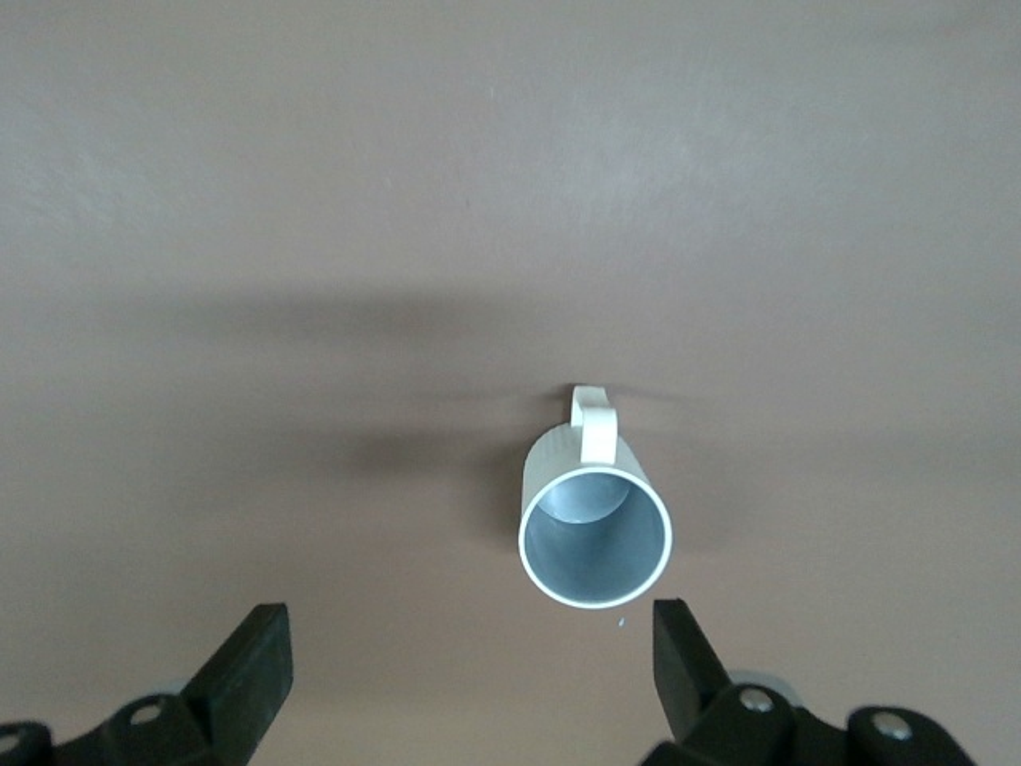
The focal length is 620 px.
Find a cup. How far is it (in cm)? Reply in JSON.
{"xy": [597, 535], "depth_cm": 39.6}
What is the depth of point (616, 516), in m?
0.399
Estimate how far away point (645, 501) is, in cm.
36.6
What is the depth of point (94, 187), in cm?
37.4
